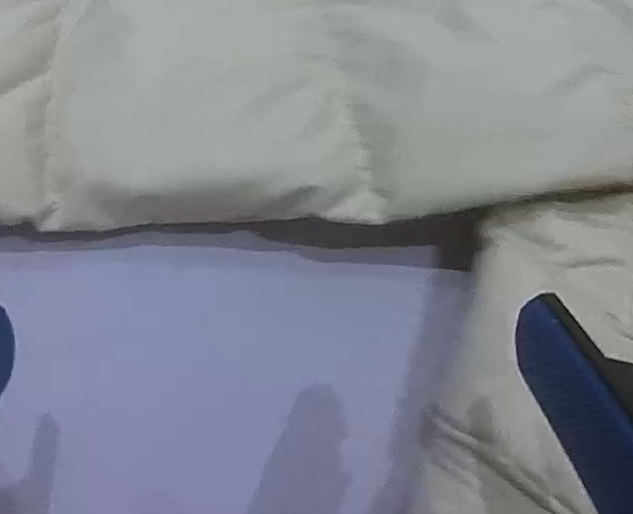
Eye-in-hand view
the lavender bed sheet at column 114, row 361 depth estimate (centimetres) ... 15.3
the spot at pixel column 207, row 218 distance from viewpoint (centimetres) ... 17.0
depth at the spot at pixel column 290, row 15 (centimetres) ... 20.1
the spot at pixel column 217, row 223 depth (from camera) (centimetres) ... 18.0
